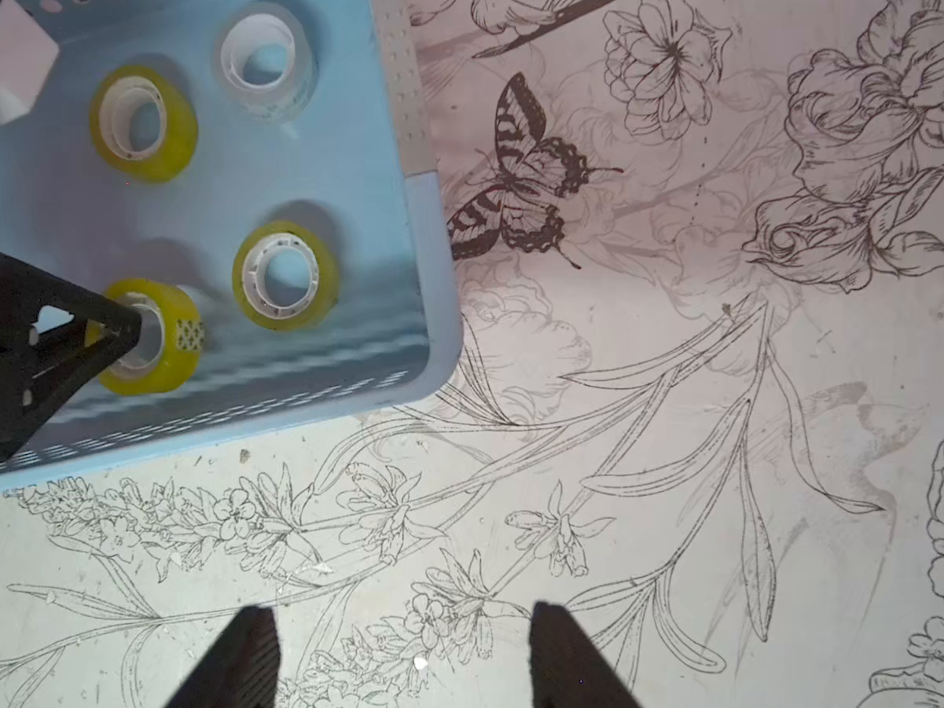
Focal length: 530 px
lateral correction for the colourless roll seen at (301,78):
left
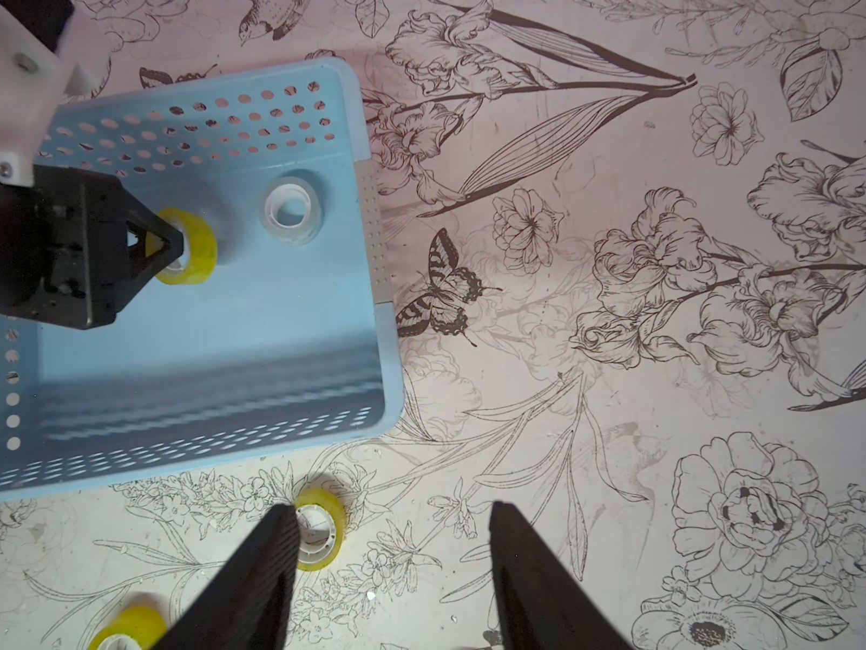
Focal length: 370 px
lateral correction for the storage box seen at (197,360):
left
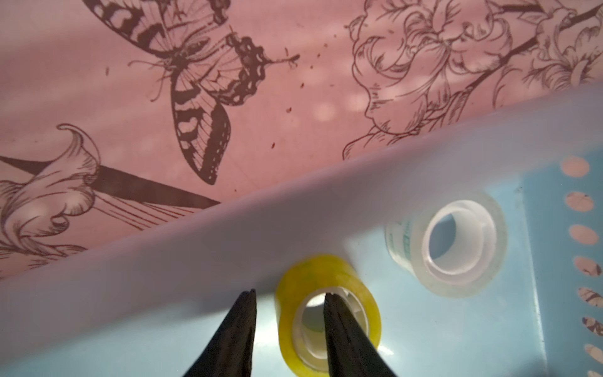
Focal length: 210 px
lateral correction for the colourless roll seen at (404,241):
right
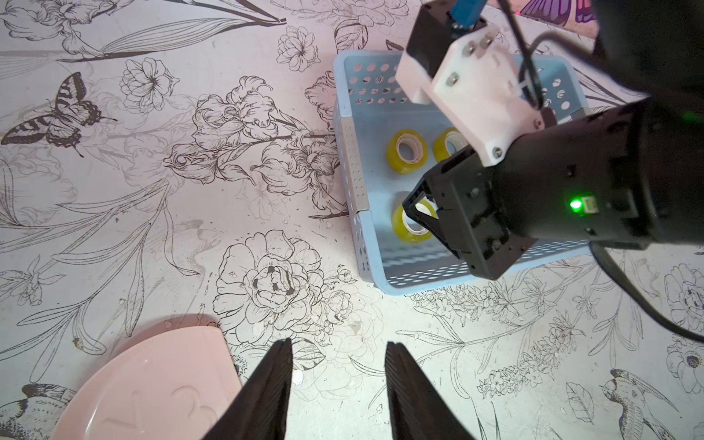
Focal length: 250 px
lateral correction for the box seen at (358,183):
right
